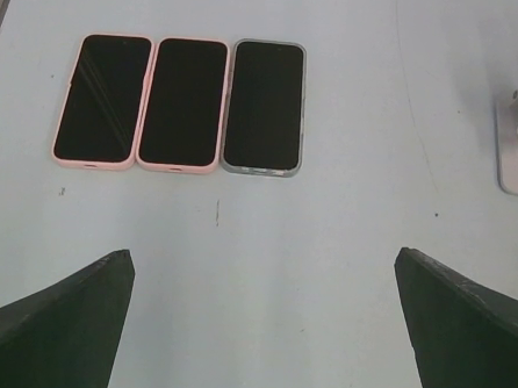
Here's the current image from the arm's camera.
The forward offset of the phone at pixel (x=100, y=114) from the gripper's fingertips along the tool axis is 0.25 m.
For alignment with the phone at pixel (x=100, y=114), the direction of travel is left.
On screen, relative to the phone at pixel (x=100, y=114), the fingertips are lower.
